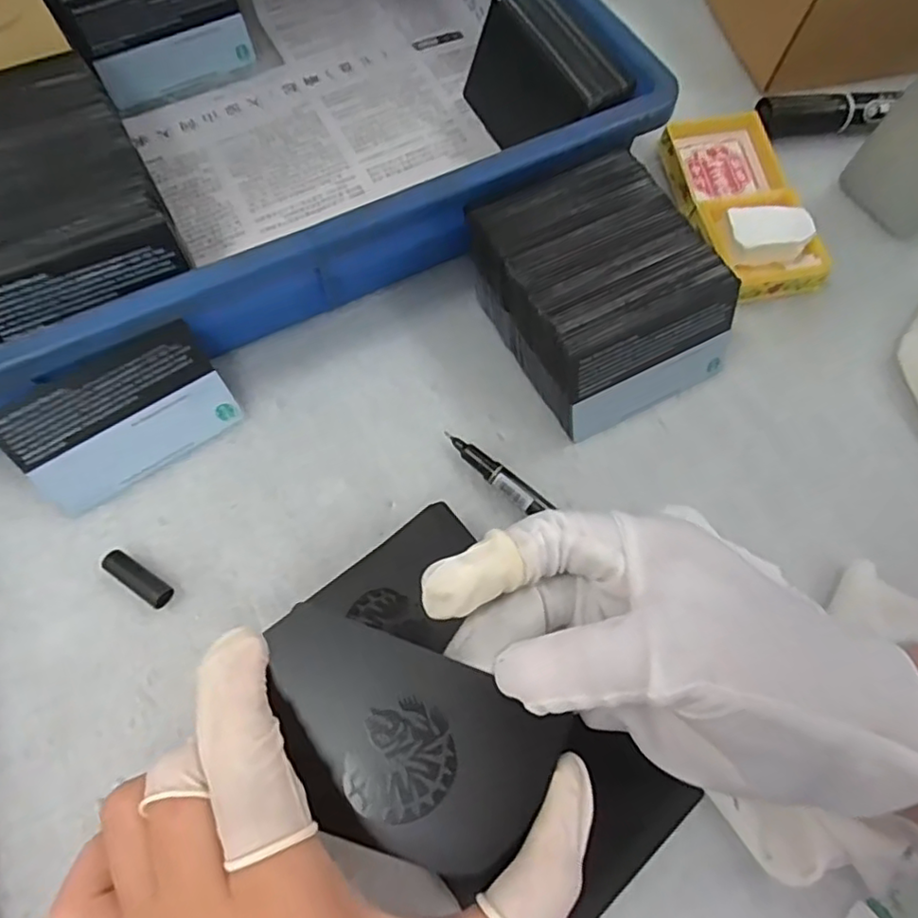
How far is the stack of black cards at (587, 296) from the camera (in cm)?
28.6
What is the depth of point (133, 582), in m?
0.252
